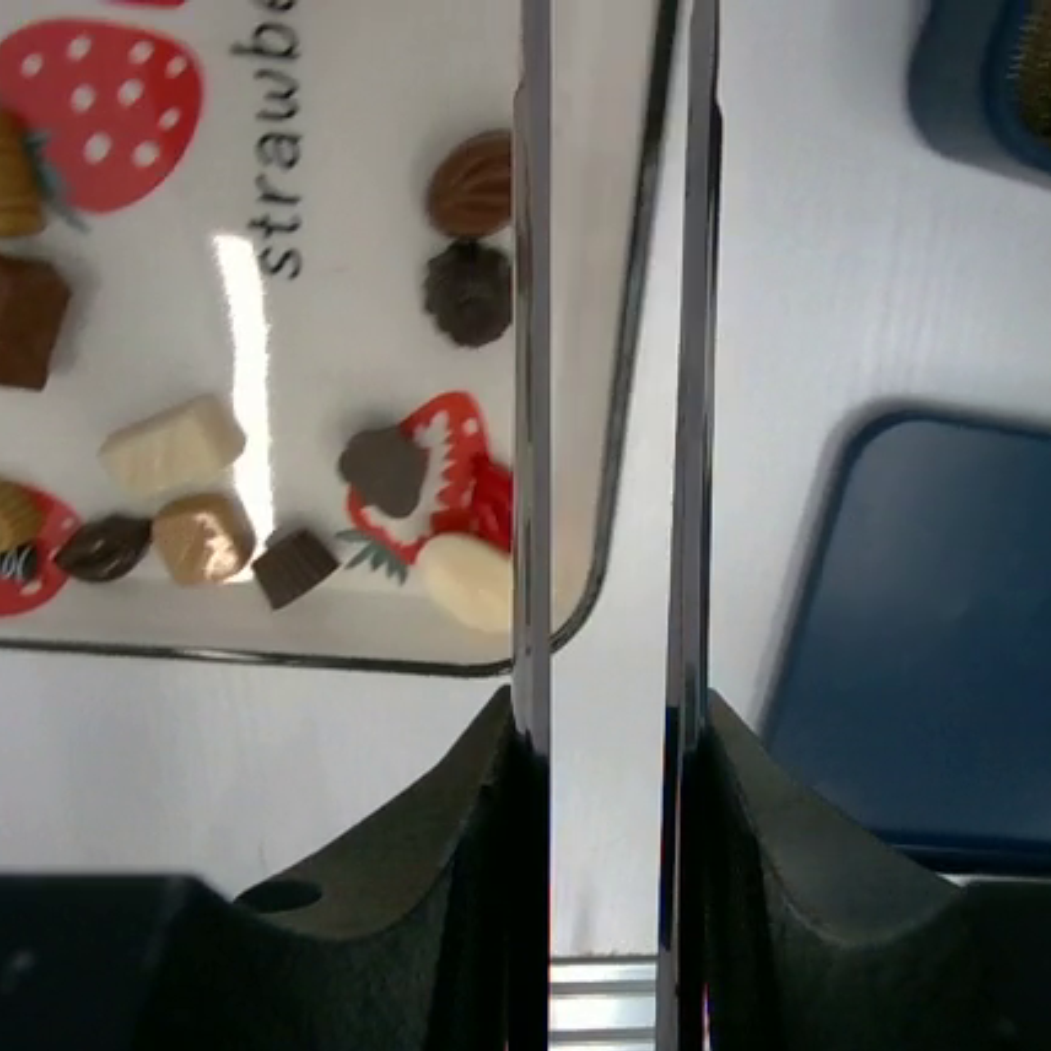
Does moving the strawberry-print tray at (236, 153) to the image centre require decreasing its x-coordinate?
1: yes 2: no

2

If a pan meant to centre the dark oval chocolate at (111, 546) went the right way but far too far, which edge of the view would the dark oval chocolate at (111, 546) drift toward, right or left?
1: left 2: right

2

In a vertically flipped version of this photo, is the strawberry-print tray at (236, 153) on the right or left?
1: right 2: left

2

